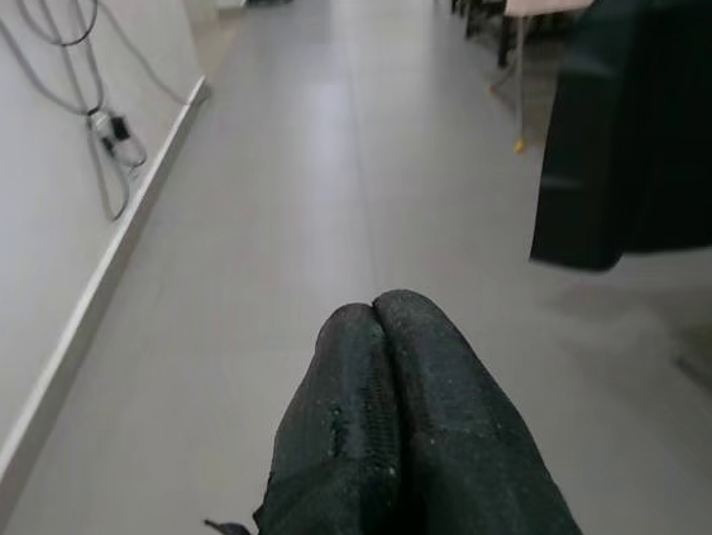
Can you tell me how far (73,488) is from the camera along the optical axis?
0.874 m

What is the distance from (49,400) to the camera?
3.226 ft

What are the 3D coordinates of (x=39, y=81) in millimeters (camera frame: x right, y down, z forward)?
(-632, -372, 1010)

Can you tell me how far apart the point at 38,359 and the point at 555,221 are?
1.009 metres

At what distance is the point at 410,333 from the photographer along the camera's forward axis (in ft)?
0.255

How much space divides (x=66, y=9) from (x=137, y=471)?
0.989 m

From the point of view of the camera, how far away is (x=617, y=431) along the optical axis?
896 mm

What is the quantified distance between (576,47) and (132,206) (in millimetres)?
1144

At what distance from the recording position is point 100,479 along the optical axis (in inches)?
34.73

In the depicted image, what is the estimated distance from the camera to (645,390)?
37.28 inches

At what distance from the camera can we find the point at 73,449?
0.928m

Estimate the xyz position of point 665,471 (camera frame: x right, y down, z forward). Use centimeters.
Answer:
(50.8, 33.4, 85.4)

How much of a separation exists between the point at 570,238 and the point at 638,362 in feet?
0.926

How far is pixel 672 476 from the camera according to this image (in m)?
0.850

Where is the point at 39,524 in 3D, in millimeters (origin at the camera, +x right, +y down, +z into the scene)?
(-521, 423, 835)

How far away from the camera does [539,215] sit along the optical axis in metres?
0.969

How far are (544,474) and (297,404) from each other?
3.3cm

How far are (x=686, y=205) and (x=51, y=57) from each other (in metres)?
1.237
